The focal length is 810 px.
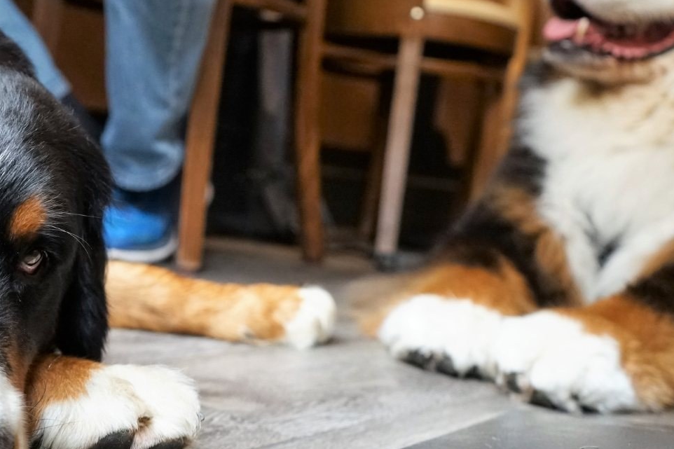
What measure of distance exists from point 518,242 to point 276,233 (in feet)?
6.91

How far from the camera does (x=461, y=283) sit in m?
1.87

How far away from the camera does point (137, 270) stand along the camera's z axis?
1.72 meters

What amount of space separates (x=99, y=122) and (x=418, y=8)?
1659 millimetres

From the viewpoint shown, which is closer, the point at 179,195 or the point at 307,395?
the point at 307,395

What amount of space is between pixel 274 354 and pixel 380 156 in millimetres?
2787

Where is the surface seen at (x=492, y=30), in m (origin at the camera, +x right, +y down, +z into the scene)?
(0.66, -0.83, 3.48)

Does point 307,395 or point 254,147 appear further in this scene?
point 254,147

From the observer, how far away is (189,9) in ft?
7.12

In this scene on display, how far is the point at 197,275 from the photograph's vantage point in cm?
244

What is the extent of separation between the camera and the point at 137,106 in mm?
2208

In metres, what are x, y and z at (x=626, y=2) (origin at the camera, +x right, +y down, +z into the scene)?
(0.72, -0.55, 2.04)

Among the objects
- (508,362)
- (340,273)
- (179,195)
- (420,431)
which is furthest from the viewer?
(340,273)

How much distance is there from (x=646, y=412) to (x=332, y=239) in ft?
8.65

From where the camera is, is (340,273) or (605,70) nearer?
(605,70)

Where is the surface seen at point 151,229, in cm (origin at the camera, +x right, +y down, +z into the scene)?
(-55, 2, 237)

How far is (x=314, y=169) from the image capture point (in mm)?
3116

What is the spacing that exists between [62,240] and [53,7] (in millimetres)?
1838

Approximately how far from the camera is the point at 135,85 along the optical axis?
7.18 ft

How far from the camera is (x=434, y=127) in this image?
5276 mm

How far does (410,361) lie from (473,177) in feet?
8.49

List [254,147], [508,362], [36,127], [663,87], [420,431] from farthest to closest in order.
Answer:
[254,147]
[663,87]
[508,362]
[420,431]
[36,127]

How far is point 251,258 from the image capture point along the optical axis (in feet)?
9.98
